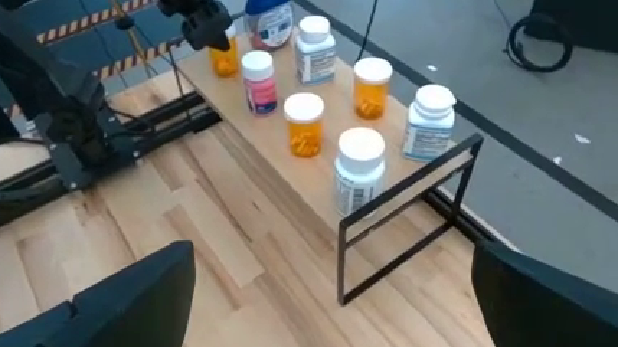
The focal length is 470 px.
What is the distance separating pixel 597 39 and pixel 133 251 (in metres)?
2.382

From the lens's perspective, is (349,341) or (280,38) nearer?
(349,341)

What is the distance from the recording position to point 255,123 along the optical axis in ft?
2.004

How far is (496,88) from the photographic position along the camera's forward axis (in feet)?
7.068

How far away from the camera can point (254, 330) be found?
580 millimetres

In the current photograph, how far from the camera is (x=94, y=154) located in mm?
723

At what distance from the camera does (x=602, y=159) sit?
186.0 centimetres

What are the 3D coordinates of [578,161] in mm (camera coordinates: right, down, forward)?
(1046, -45, 1852)

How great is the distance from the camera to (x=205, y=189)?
0.731 metres

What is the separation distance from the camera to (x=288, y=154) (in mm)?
572

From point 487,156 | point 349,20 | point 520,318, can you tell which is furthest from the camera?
point 349,20

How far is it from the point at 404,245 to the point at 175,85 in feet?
1.770

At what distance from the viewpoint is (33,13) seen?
2.643 m

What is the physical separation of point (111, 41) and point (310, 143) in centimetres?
225.8

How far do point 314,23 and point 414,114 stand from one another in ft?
0.628

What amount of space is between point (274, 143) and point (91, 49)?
219.1cm

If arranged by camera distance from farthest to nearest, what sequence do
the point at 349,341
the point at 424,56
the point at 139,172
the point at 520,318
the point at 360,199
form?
the point at 424,56, the point at 139,172, the point at 349,341, the point at 360,199, the point at 520,318

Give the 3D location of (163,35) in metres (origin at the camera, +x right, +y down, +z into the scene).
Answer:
(-0.763, -0.724, 2.447)

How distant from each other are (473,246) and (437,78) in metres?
1.701

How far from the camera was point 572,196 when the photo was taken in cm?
174.4

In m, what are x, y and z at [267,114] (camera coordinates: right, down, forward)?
(-0.055, -0.078, 0.620)

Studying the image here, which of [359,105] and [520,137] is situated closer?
[359,105]
